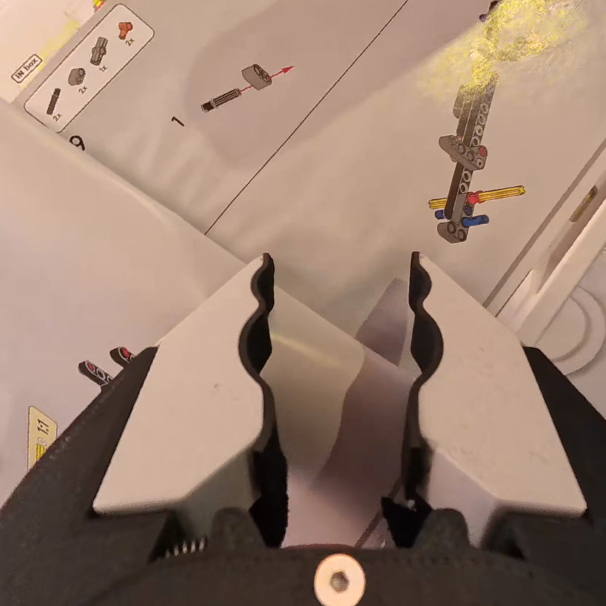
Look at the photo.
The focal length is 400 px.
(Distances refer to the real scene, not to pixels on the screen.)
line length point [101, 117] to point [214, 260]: 7.0 cm
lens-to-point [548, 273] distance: 14.9 cm
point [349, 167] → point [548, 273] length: 8.8 cm
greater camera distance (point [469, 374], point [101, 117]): Point [101, 117]
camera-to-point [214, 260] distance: 14.5 cm
